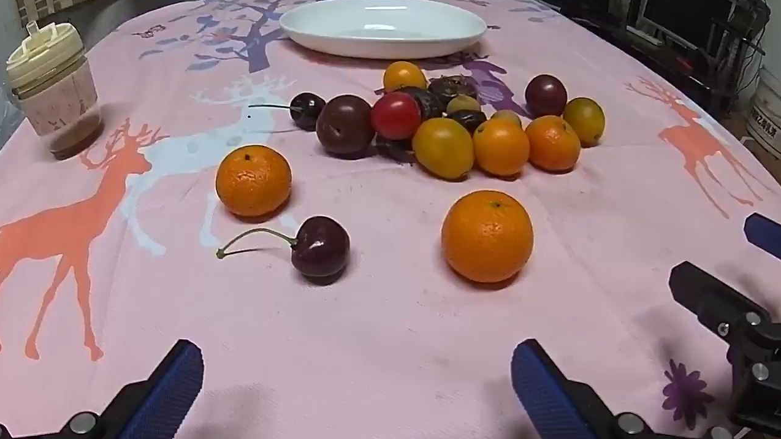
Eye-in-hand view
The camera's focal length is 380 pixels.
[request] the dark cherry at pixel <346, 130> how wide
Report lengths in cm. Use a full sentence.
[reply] Edge to edge, the dark cherry at pixel <346, 130> spans 3.6 centimeters.
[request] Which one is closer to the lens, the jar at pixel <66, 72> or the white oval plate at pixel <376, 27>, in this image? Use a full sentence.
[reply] Out of the jar at pixel <66, 72> and the white oval plate at pixel <376, 27>, closest to the camera is the jar.
